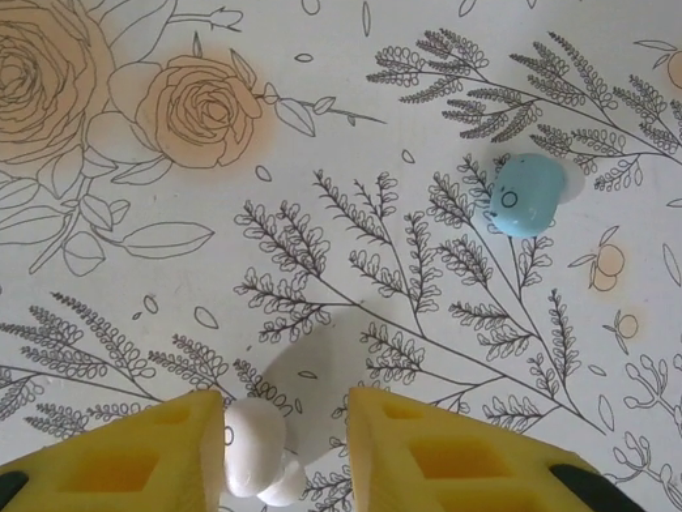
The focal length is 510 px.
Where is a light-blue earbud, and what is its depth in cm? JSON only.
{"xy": [525, 196], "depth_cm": 12.3}
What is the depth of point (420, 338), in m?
0.13
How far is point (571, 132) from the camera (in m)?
0.14
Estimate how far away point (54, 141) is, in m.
0.11
